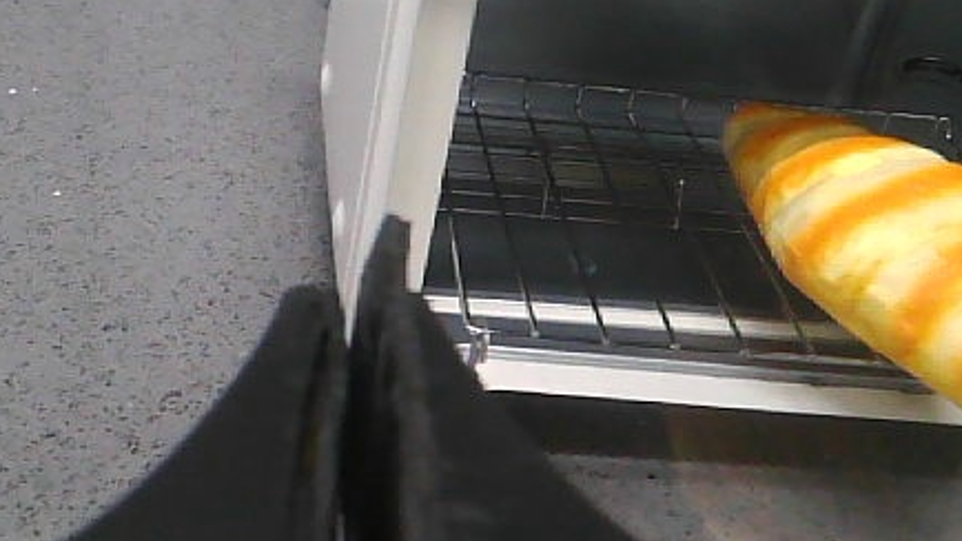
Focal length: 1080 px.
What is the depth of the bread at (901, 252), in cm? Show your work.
Real size ≈ 6.9 cm
Edges: (849, 333), (960, 162)
Size in the image = √((960 - 849)² + (333 - 162)²) = 204 px
Depth = focal length · real size / size in the image = 1080 · 6.9 / 204 = 36.5 cm
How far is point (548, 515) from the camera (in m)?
0.075
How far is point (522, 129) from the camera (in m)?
0.541
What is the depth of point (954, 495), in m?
0.405
